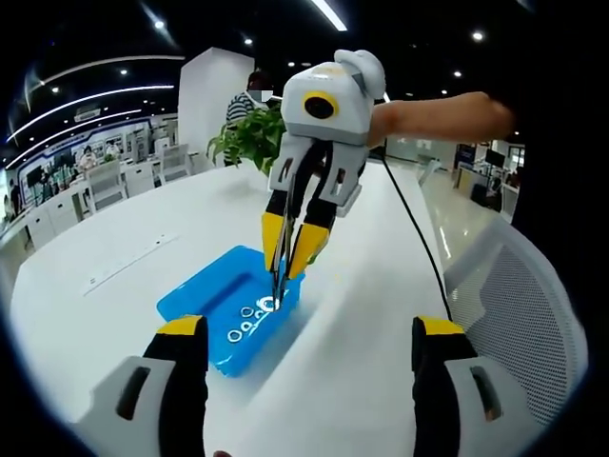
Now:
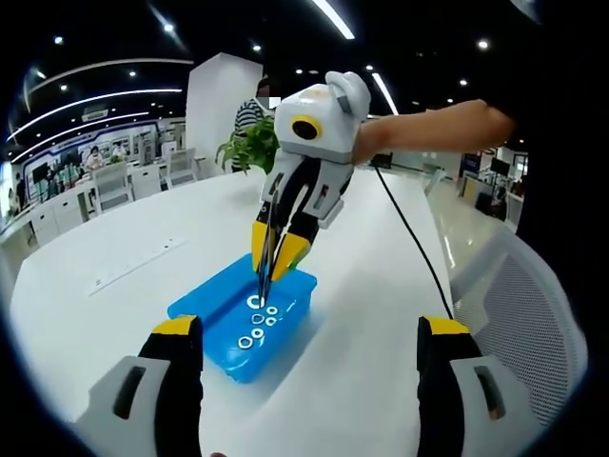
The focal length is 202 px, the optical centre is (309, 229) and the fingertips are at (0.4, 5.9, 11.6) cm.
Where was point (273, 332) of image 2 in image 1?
[263, 326]
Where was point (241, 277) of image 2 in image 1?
[231, 270]
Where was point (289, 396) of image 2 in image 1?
[285, 392]
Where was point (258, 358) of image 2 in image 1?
[246, 351]
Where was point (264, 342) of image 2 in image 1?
[252, 335]
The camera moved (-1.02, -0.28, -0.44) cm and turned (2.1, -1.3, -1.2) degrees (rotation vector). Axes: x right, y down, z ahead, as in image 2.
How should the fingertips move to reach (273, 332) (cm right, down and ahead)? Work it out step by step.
Match in image 1: (263, 326)
Lens distortion: too large to triangulate
Estimated depth: about 18.7 cm
Right of the camera: about -3.7 cm
Down from the camera: about 10.7 cm
Offset = (right, down, depth) - fingertips = (-3.7, 10.7, 18.7) - (0.4, 5.9, 11.6) = (-4.1, 4.8, 7.1) cm
Between the fingers? no
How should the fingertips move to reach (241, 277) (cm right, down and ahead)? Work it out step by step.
Match in image 1: (231, 270)
Lens distortion: small
With the camera's turn undone = (231, 270) rotated by (-2.1, 1.3, 1.2) degrees = (235, 276)
Shift in x = 235 - 241 = -6 px, too small to triangulate
Estimated depth: about 29.1 cm
Right of the camera: about -10.4 cm
Down from the camera: about 7.3 cm
Offset = (right, down, depth) - fingertips = (-10.4, 7.3, 29.1) - (0.4, 5.9, 11.6) = (-10.8, 1.4, 17.5) cm
Between the fingers? no
